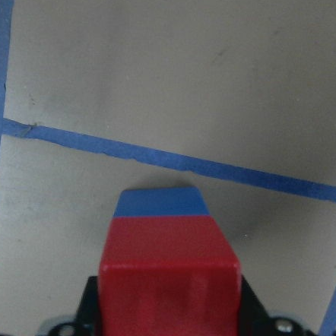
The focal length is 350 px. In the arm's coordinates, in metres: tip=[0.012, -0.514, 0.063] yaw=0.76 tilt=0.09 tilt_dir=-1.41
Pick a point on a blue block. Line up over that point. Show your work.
Blue block: pixel (160, 202)
Spot straight below the gripper: (164, 295)
Gap right in the picture ≈ -0.002 m
Gap up in the picture ≈ 0.035 m
Picture right, in the arm's axes = (cos(yaw), sin(yaw)) = (cos(0.76), sin(0.76)) = (0.725, 0.689)
Picture up, in the arm's axes = (-sin(yaw), cos(yaw)) = (-0.689, 0.725)
Move = gap right × picture right + gap up × picture up = -0.002 × (0.725, 0.689) + 0.035 × (-0.689, 0.725) = (-0.026, 0.024) m
Target = tip + move = (0.012, -0.514) + (-0.026, 0.024) = (-0.014, -0.490) m
Length of the move = √((-0.026)² + 0.024²) = 0.035 m
Lined up already (within 0.02 m)? 0.035 ≥ 0.02, so no
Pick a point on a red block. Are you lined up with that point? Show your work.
Red block: pixel (171, 277)
Spot straight below the gripper: (164, 295)
Gap right in the picture ≈ 0.001 m
Gap up in the picture ≈ 0.028 m
Picture right, in the arm's axes = (cos(yaw), sin(yaw)) = (cos(0.76), sin(0.76)) = (0.725, 0.689)
Picture up, in the arm's axes = (-sin(yaw), cos(yaw)) = (-0.689, 0.725)
Move = gap right × picture right + gap up × picture up = 0.001 × (0.725, 0.689) + 0.028 × (-0.689, 0.725) = (-0.019, 0.021) m
Target = tip + move = (0.012, -0.514) + (-0.019, 0.021) = (-0.007, -0.493) m
Length of the move = √((-0.019)² + 0.021²) = 0.028 m
Lined up (within 0.02 m)? 0.028 ≥ 0.02, so no
